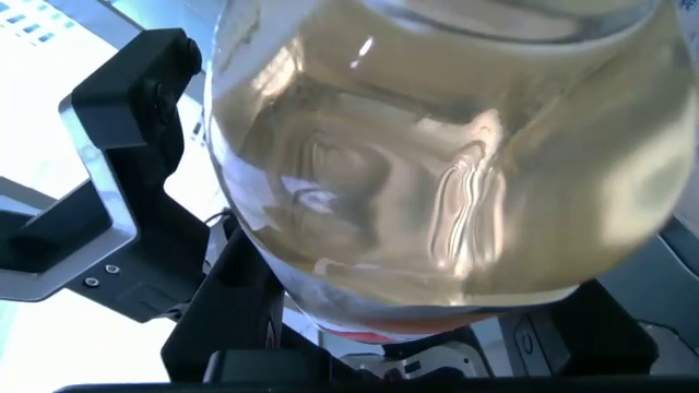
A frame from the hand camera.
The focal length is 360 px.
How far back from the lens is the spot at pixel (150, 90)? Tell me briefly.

Relative to the camera, the spot at pixel (150, 90) sits at a depth of 5.5 inches.

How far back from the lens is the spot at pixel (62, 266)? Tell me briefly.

Relative to the camera, the spot at pixel (62, 266) sits at a depth of 7.8 inches.

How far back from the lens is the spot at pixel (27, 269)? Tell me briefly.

Relative to the camera, the spot at pixel (27, 269) sits at a depth of 7.8 inches.

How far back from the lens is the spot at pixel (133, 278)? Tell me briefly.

Relative to the camera, the spot at pixel (133, 278) sits at a depth of 8.8 inches.

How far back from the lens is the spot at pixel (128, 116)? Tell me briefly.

Relative to the camera, the spot at pixel (128, 116) sits at a depth of 5.2 inches.

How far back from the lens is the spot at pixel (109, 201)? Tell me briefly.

Relative to the camera, the spot at pixel (109, 201) sits at a depth of 7.0 inches.

